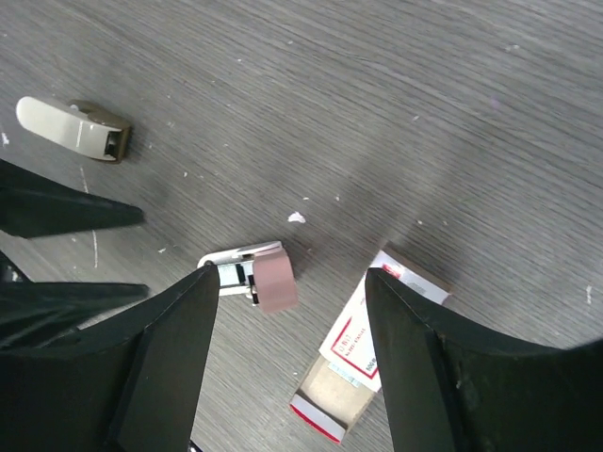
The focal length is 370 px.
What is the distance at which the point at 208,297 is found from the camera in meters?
0.136

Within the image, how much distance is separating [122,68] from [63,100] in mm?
65

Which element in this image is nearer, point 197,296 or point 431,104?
point 197,296

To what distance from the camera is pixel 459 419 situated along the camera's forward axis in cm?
6.6

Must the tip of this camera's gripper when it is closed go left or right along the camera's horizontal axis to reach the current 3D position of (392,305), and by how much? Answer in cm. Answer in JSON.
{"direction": "right", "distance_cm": 3.1}

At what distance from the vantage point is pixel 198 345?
0.402ft

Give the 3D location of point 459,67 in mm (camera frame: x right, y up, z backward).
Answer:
(75, 75, -169)

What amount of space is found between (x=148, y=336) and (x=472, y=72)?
17.1cm

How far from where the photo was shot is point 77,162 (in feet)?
0.925

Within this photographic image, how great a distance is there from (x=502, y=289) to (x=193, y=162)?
190mm

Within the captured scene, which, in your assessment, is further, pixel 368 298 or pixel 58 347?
pixel 368 298

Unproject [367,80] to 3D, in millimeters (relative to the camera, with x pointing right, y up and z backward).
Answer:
(36, 76, -186)

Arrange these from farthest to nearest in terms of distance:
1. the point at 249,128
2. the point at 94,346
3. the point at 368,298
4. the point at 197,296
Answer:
the point at 249,128 → the point at 368,298 → the point at 197,296 → the point at 94,346

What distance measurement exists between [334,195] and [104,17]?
0.671 feet

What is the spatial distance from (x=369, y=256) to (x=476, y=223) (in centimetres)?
5.5

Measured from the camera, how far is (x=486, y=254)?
175mm

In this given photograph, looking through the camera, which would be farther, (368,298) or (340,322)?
(340,322)

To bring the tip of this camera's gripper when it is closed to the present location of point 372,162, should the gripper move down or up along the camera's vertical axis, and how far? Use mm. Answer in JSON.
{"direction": "up", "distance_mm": 53}

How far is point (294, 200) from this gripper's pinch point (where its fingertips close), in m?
0.072

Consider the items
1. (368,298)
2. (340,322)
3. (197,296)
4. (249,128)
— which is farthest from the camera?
(249,128)

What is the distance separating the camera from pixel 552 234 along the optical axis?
0.163 meters

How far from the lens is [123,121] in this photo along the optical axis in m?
0.251

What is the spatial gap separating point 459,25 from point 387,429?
0.694ft

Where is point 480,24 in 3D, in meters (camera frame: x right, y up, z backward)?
(0.082, 0.091, -0.163)

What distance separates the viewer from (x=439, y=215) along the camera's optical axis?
7.14 inches

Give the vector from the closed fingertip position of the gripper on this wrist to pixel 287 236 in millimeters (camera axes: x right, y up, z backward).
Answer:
(-3, 14, -67)

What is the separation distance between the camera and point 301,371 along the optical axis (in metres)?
0.226
